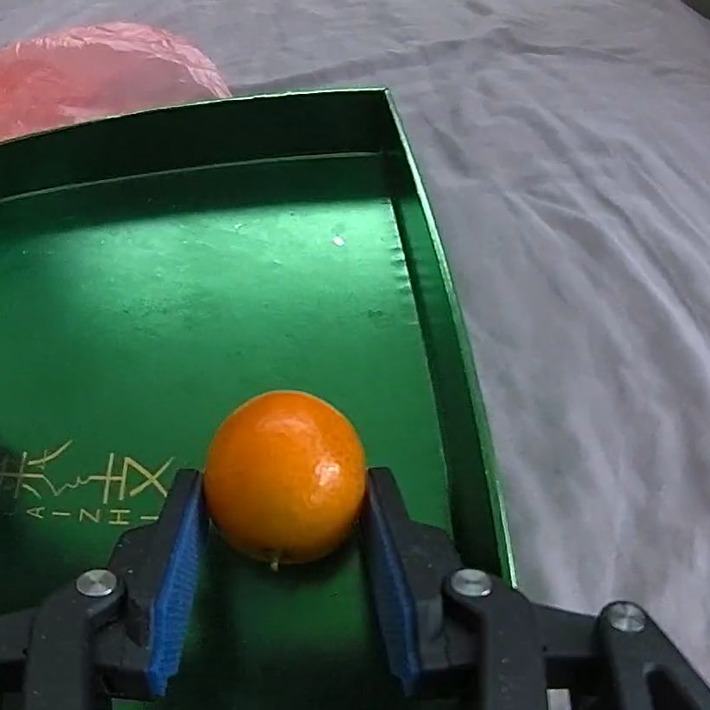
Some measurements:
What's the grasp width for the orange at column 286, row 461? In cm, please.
3 centimetres

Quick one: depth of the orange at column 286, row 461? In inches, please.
4 inches

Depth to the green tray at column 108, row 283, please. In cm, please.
19 centimetres

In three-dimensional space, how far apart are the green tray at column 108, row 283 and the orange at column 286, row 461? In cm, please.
12 centimetres

